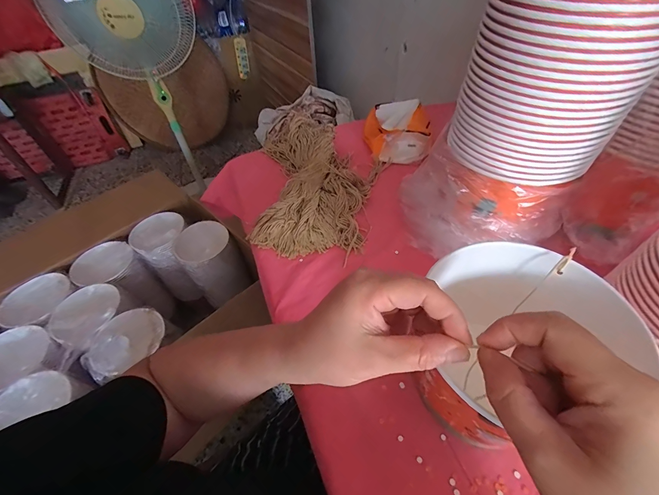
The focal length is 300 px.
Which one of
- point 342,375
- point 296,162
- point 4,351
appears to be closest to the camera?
point 342,375

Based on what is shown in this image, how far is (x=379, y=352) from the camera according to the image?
0.18m

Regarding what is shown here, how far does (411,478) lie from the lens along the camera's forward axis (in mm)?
283

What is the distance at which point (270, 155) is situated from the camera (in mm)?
626

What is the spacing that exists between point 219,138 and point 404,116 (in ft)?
6.48

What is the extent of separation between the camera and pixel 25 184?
1753 millimetres

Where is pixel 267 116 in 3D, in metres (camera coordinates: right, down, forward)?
(-0.250, -0.526, 1.220)

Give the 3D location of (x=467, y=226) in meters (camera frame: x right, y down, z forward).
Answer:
(0.188, -0.029, 0.411)

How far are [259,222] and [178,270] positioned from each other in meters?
0.63

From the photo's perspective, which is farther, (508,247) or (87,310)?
(87,310)

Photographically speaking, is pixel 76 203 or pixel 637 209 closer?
pixel 637 209

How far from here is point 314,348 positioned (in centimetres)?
19.0

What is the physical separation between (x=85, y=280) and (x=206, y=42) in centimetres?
181.3

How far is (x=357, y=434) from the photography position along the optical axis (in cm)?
30.7

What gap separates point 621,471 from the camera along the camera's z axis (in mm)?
113

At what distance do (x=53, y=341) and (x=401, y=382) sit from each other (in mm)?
848

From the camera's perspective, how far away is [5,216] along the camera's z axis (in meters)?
1.72

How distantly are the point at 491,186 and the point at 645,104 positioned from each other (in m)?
0.16

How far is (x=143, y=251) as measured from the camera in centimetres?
90.3

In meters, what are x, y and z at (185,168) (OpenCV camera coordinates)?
(-0.891, -0.486, 1.871)

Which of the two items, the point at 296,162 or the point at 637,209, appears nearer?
the point at 637,209

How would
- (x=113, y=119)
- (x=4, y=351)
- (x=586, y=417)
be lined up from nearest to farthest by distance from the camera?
1. (x=586, y=417)
2. (x=4, y=351)
3. (x=113, y=119)
